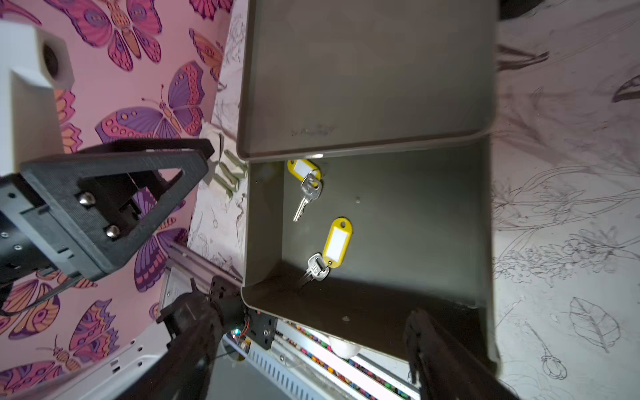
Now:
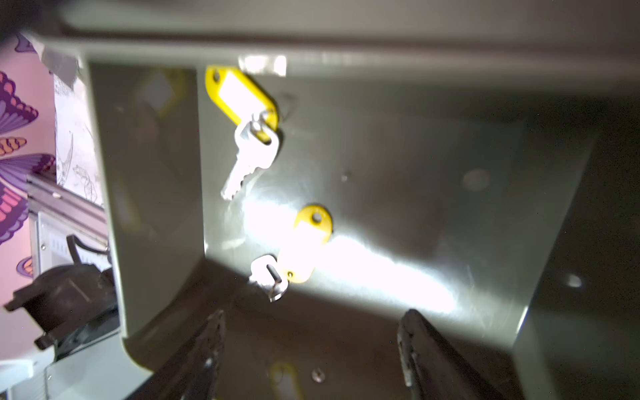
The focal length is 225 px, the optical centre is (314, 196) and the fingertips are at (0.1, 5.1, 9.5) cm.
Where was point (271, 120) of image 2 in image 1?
[317, 176]
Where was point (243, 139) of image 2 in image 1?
[304, 187]
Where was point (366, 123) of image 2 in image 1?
[365, 170]
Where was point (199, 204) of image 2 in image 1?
[280, 230]
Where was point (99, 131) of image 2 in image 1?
[249, 190]
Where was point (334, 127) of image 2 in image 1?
[349, 174]
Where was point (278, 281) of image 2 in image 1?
[323, 269]
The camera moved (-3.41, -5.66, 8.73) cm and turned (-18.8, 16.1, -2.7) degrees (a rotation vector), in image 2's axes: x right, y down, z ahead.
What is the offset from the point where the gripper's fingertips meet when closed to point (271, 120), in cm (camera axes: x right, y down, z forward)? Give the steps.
In image 1: (317, 176)
Lens distortion: small, but non-square pixels can throw off triangulation
Depth by eye ≈ 11.9 cm
Right of the camera ≈ -2.3 cm
Down from the camera ≈ -3.8 cm
Offset = (right, down, depth) − fingertips = (-2.3, -3.8, 11.9) − (0.1, 5.1, 9.5) = (-2.4, -8.9, 2.4) cm
Between the fingers? no
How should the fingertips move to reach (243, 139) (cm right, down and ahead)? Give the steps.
In image 1: (304, 187)
Lens distortion: small
Without the rotation = (304, 187) rotated by (18.8, -16.1, 2.7) degrees = (237, 104)
Parallax in y = 104 − 139 = -35 px
Pixels from centre = 104 − 196 = -92 px
Depth = (focal length × move down − pixels from centre × move ahead) / parallax = (225 × (-5.66) − (-92) × 8.73) / (-35) = (-1273.5 − (-803.16)) / (-35) = -470.34 / (-35) = 13.4 cm
Right of the camera ≈ -4.2 cm
Down from the camera ≈ -3.2 cm
Offset = (right, down, depth) − fingertips = (-4.2, -3.2, 13.4) − (0.1, 5.1, 9.5) = (-4.3, -8.3, 3.9) cm
Between the fingers? no
